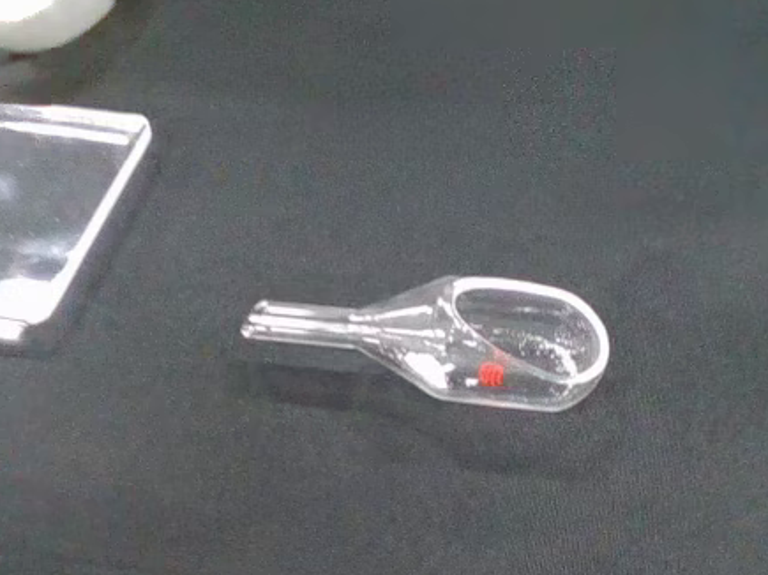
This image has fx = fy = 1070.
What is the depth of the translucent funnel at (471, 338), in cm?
32.1
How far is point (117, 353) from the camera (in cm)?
33.3
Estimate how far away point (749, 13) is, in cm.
41.9
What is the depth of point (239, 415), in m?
0.316
